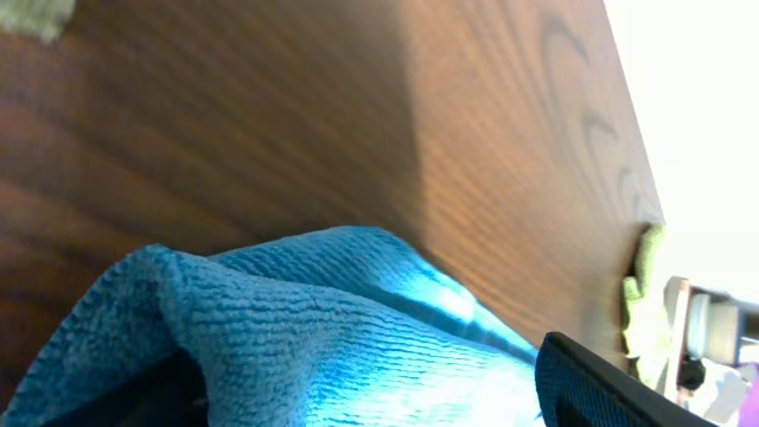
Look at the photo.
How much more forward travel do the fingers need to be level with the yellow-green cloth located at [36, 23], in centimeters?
0.8 centimeters.

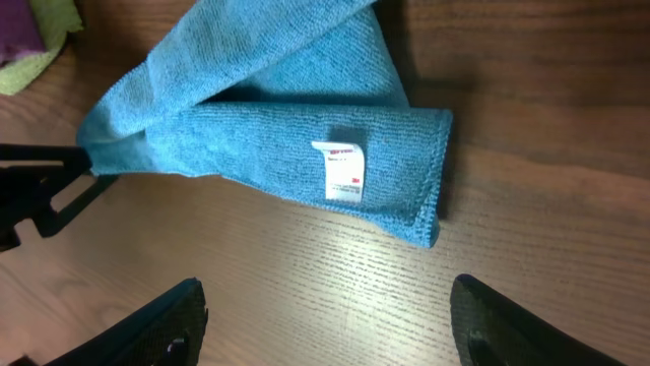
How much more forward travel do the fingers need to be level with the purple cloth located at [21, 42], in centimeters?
22.6 centimeters.

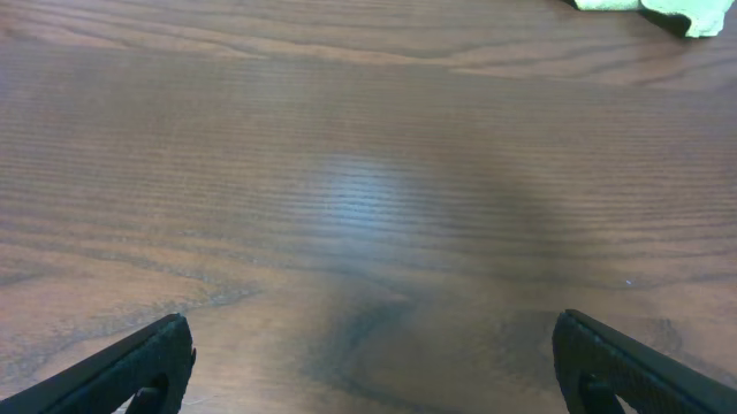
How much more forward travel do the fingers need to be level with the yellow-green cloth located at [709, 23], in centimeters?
26.2 centimeters.

